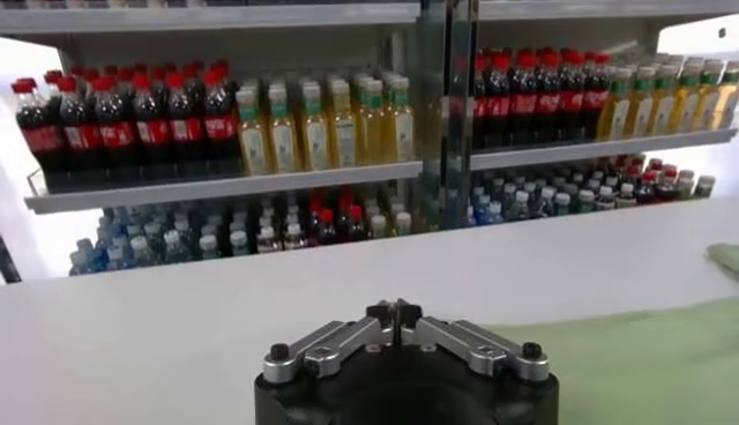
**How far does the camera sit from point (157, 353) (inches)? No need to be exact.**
11 in

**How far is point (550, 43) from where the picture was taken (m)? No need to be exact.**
1.27 m

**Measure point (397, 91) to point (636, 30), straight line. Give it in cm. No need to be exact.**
104 cm

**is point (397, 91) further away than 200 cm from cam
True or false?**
false

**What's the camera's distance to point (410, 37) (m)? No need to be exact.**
0.98 m

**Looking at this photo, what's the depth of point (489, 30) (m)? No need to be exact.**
1.19 m

